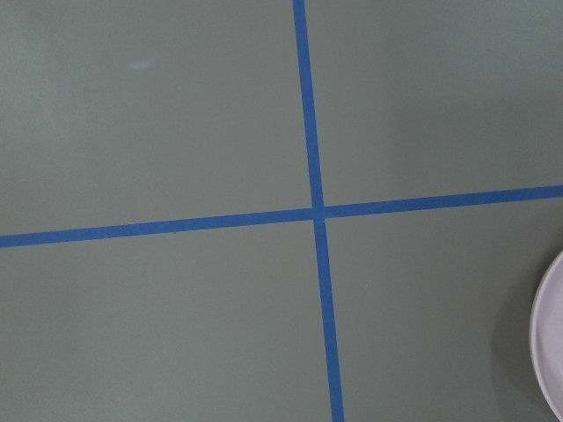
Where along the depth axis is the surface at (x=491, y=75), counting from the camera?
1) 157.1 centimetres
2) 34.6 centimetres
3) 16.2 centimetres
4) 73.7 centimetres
2)
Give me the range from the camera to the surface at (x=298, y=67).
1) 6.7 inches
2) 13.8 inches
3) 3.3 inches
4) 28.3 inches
2)
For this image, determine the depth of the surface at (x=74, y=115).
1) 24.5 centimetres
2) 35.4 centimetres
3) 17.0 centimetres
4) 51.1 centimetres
2)
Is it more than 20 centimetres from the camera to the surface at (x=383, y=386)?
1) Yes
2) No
1)
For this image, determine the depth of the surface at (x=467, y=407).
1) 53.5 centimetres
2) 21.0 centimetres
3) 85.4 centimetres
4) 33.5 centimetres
4)
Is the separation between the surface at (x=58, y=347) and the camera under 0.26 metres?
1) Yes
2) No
2)
